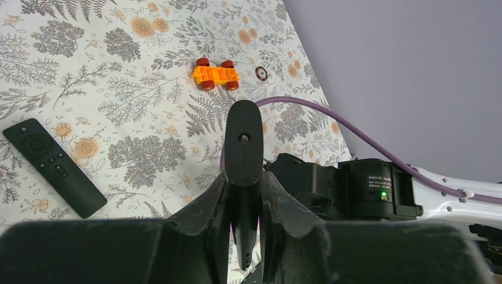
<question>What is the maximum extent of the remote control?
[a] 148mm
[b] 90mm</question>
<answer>[a] 148mm</answer>
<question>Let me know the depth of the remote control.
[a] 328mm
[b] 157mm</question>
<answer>[a] 328mm</answer>
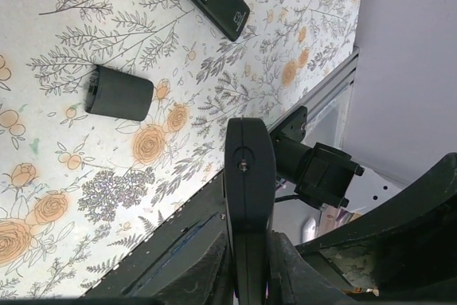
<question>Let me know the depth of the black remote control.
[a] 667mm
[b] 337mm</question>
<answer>[b] 337mm</answer>
